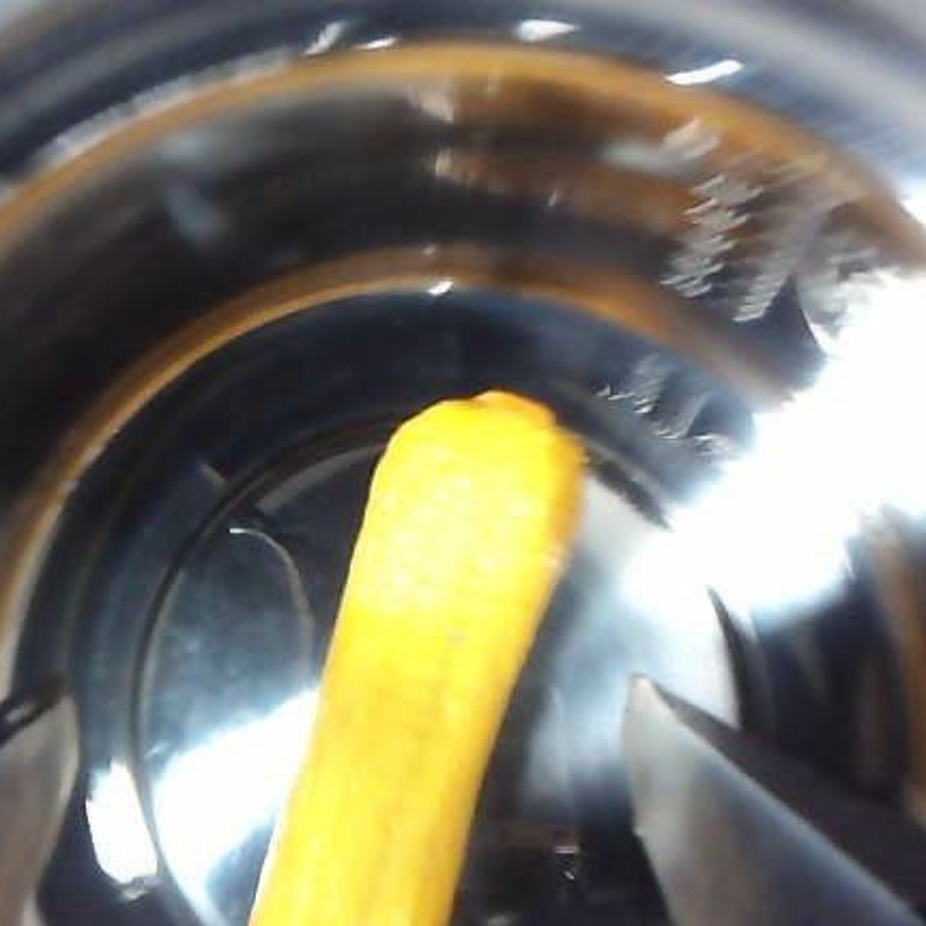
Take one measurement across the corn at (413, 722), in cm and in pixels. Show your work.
Real span: about 3.1 cm
Opposite edges: (318, 697), (495, 744)
Span in pixels = sqrt((495 - 318)^2 + (744 - 697)^2) = 183 px
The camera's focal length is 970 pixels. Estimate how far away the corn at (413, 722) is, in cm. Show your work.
Depth = focal length * real span / span in pixels = 970 * 3.1 / 183 = 16.4 cm
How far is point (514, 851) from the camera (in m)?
0.199
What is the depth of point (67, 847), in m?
0.210
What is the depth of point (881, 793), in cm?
17.3
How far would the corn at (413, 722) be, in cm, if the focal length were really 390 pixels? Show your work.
Depth = focal length * real span / span in pixels = 390 * 3.1 / 183 = 6.6 cm
